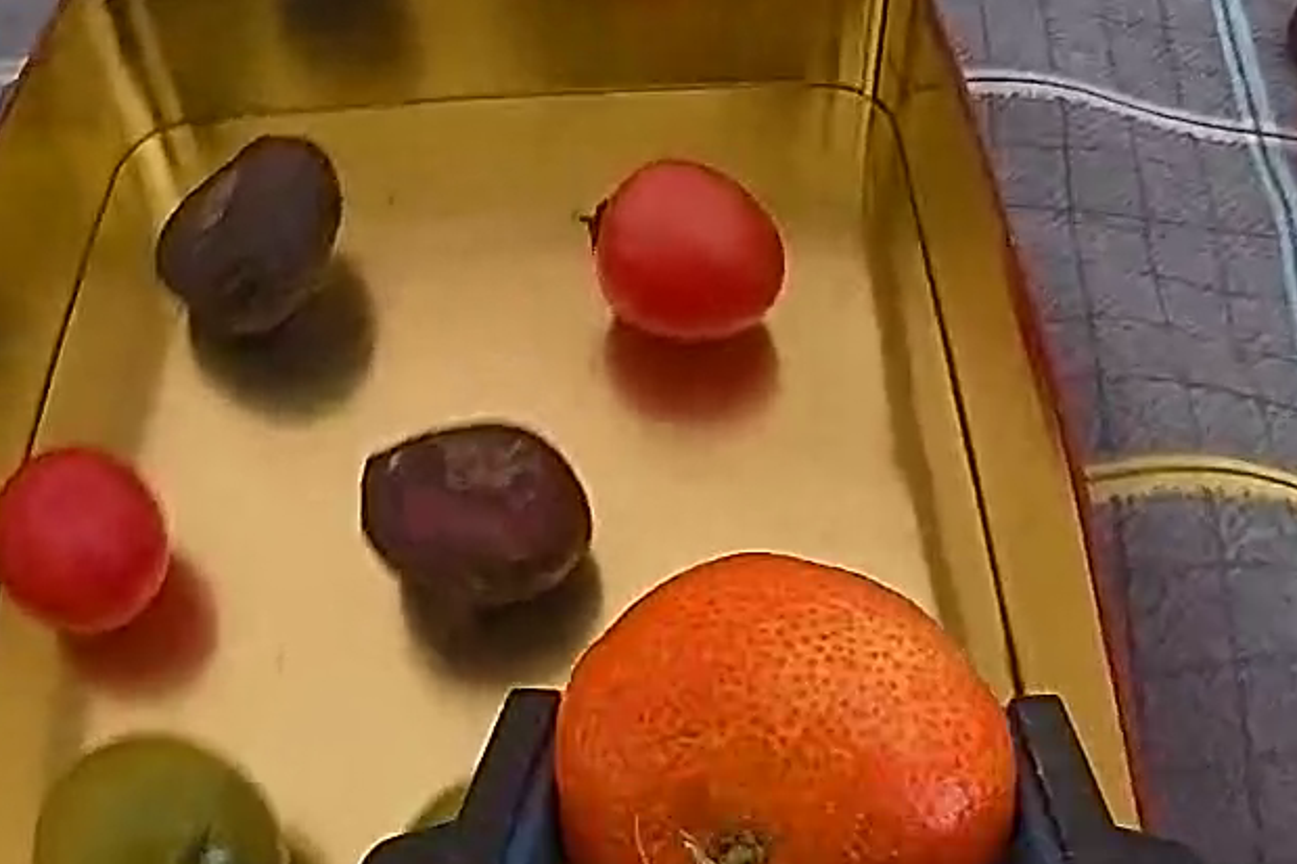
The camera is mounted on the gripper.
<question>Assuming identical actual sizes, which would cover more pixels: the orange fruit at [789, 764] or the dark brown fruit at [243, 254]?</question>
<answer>the orange fruit</answer>
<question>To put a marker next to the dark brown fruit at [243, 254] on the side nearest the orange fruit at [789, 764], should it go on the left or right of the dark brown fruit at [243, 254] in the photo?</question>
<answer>right</answer>
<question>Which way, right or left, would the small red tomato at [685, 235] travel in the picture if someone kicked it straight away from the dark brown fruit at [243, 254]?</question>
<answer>right</answer>
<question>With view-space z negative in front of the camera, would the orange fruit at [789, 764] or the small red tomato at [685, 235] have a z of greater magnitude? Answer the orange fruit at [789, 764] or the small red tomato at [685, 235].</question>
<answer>the small red tomato</answer>
